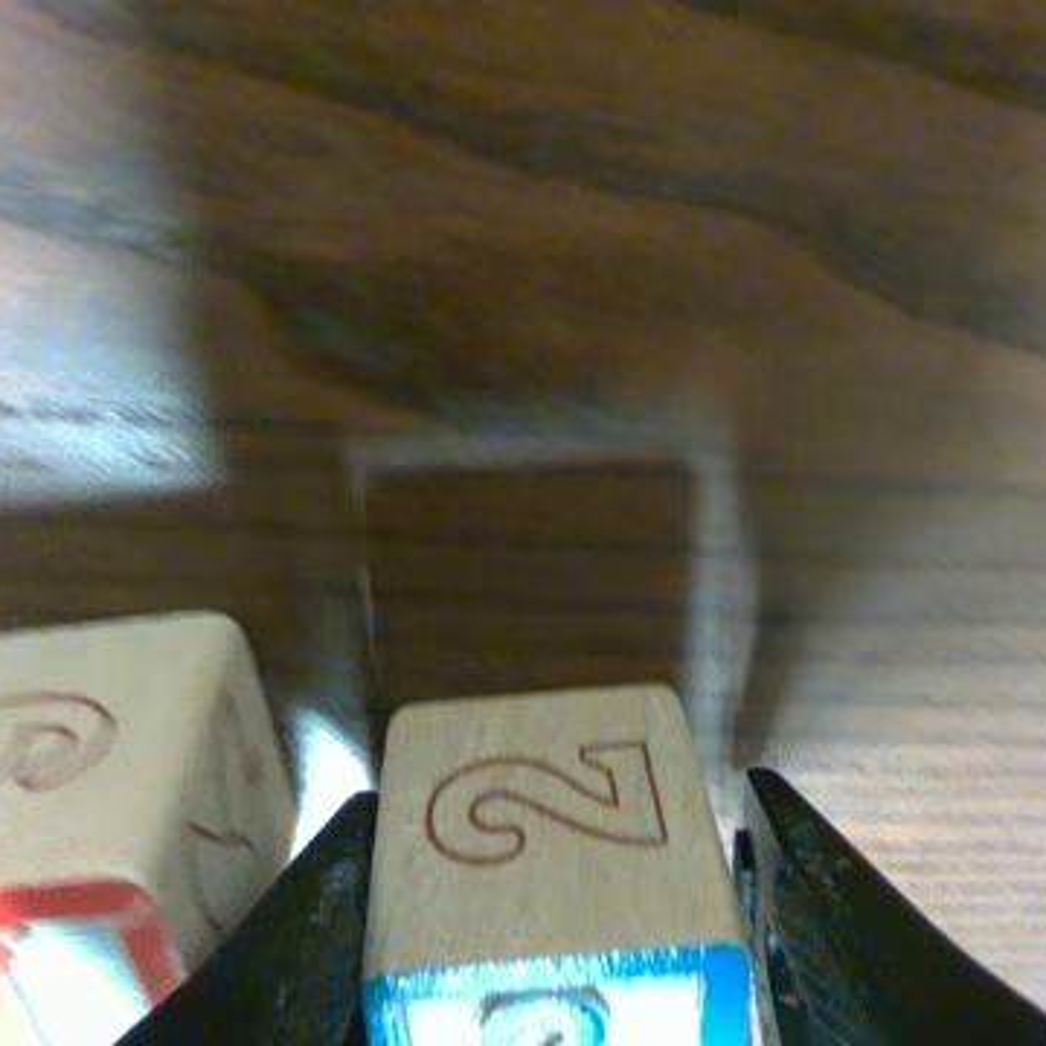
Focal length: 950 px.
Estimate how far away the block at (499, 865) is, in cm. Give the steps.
Actual size ≈ 2.9 cm
Endpoints: (373, 865), (724, 865)
Apparent size = 724 − 373 = 351 px
Distance from the camera = focal length × actual size / apparent size = 950 × 2.9 / 351 = 7.8 cm
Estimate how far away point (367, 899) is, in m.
0.077
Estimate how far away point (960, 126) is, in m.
0.071
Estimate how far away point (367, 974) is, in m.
0.072
